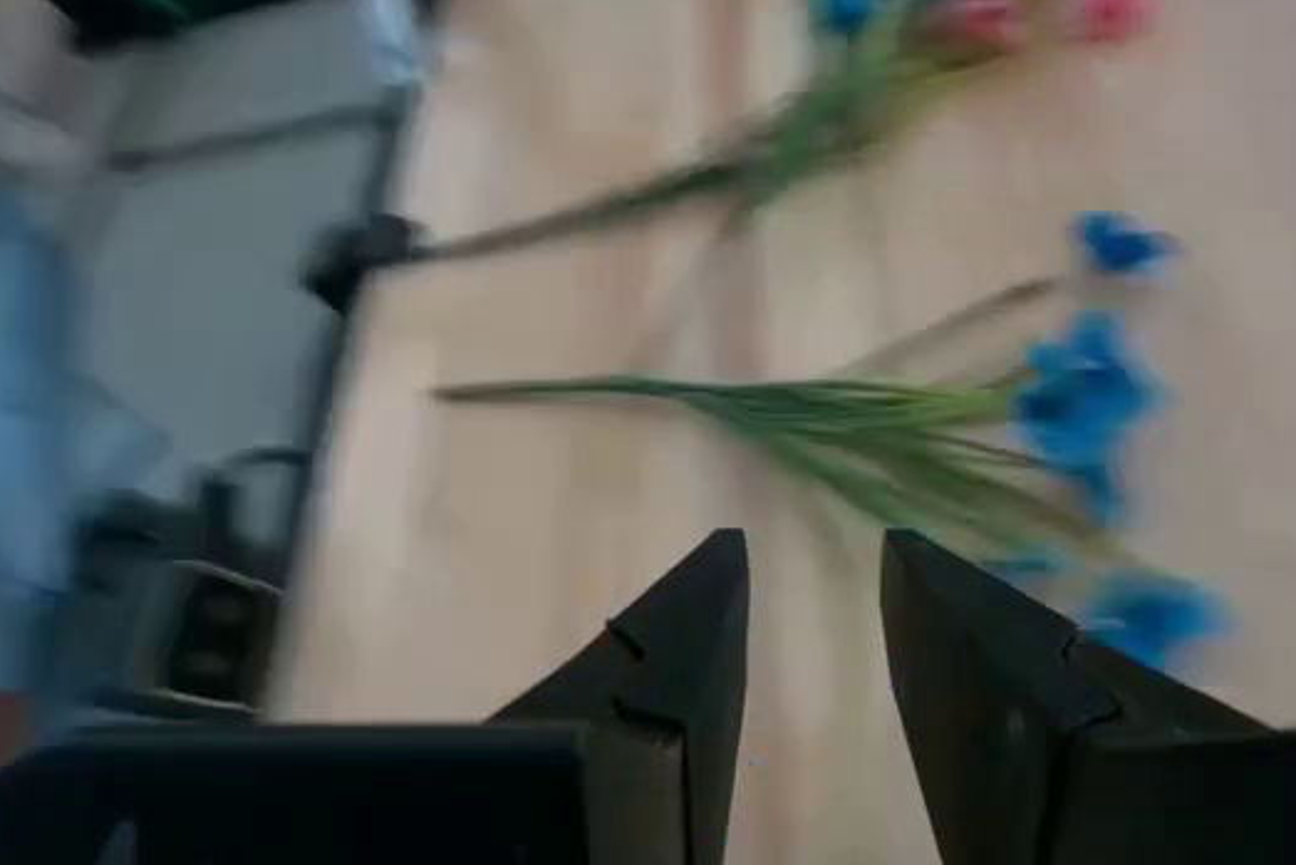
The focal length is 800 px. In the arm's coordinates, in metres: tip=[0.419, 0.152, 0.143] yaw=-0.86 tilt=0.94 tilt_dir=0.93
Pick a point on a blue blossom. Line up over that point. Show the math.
Blue blossom: pixel (1121, 246)
Going straight down, the gripper lands at: (906, 737)
Offset right in the picture: about 0.088 m
Offset up in the picture: about 0.147 m
Picture right, in the arm's axes = (cos(yaw), sin(yaw)) = (cos(-0.86), sin(-0.86)) = (0.652, -0.758)
Picture up, in the arm's axes = (-sin(yaw), cos(yaw)) = (0.758, 0.652)
Move = offset right * picture right + offset up * picture up = 0.088 * (0.652, -0.758) + 0.147 * (0.758, 0.652) = (0.169, 0.029) m
Target = tip + move = (0.419, 0.152) + (0.169, 0.029) = (0.588, 0.181) m
Distance to move = sqrt(0.169^2 + 0.029^2) = 0.171 m
Lined up already (within 0.02 m)? 0.171 >= 0.02, so no
